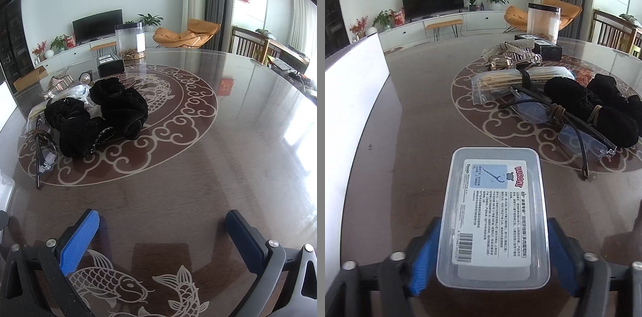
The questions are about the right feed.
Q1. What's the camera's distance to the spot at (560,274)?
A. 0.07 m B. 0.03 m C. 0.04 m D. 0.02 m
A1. A

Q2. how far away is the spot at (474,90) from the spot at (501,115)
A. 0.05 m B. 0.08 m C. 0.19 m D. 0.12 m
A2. A

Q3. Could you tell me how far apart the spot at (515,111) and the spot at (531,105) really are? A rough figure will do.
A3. 0.02 m

